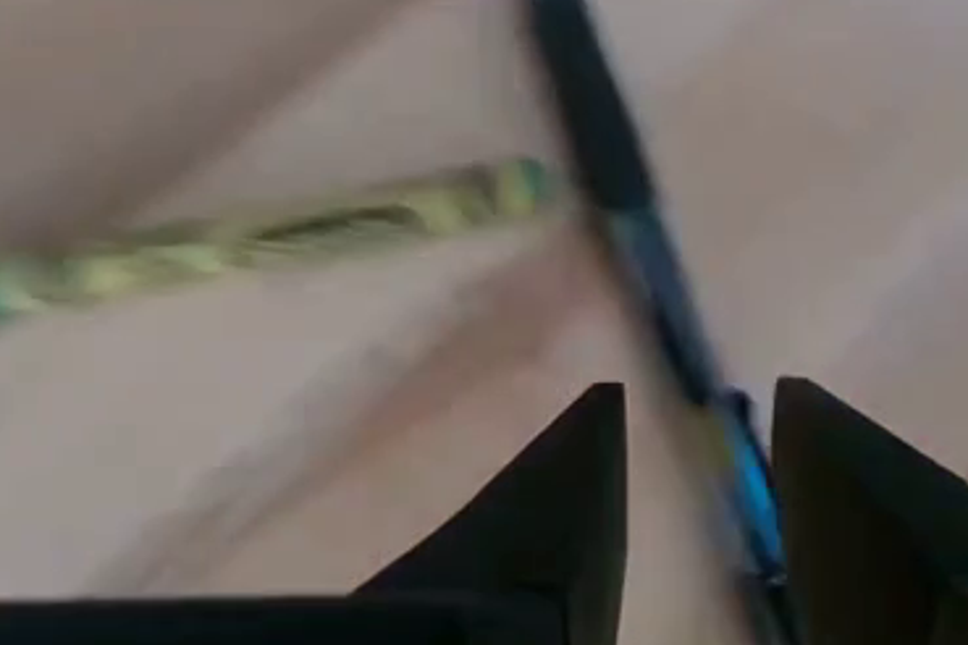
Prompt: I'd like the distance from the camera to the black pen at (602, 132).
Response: I'd estimate 14.3 cm.

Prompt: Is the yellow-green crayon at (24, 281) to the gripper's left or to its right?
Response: Left for the yellow-green crayon.

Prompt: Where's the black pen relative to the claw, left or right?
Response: The answer is left.

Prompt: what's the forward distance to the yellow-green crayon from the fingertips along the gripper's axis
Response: About 1.5 cm along the axis.

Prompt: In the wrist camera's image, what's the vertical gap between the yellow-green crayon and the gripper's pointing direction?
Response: That's 1.2 cm up, gripper frame.

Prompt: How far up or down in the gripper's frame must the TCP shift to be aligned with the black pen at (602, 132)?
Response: You'd move 2.7 cm up.

